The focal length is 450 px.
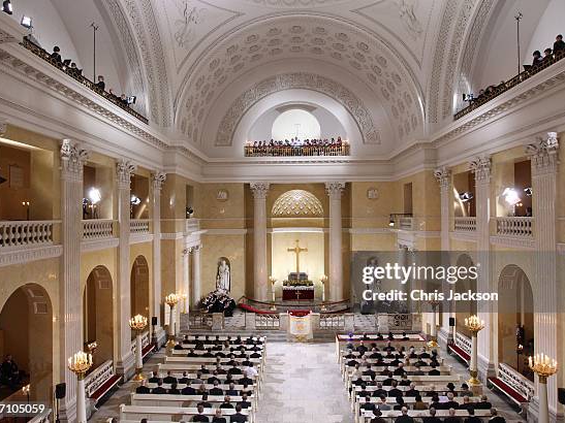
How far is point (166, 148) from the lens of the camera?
64.2 ft

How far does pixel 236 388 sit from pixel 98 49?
12.7 m

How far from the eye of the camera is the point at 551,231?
11135 mm

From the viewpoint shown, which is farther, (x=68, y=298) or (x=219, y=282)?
(x=219, y=282)

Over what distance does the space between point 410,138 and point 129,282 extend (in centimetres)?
1404

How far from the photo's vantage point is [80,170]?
503 inches

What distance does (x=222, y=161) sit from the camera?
25.1 meters

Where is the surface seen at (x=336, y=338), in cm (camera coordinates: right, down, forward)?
(229, 543, 1904)

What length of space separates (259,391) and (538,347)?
8079 mm

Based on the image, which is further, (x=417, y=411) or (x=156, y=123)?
(x=156, y=123)

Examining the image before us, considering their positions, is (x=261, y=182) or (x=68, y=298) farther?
(x=261, y=182)

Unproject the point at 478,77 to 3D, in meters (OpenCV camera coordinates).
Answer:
(7.55, -5.15, 17.09)

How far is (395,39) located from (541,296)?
1171 cm

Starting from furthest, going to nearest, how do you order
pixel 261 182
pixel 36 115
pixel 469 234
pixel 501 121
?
pixel 261 182, pixel 469 234, pixel 501 121, pixel 36 115

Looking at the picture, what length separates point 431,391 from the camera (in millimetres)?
11798

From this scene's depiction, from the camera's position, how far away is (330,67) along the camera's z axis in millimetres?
24241

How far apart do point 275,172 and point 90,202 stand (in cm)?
1151

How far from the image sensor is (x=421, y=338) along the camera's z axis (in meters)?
18.1

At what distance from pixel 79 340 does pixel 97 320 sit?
8.64ft

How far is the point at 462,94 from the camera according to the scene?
1727 centimetres

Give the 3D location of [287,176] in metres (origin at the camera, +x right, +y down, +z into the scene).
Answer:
(0.30, -1.95, 25.31)

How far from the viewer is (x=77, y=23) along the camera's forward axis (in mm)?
15337

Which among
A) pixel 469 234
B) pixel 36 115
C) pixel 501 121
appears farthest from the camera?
pixel 469 234
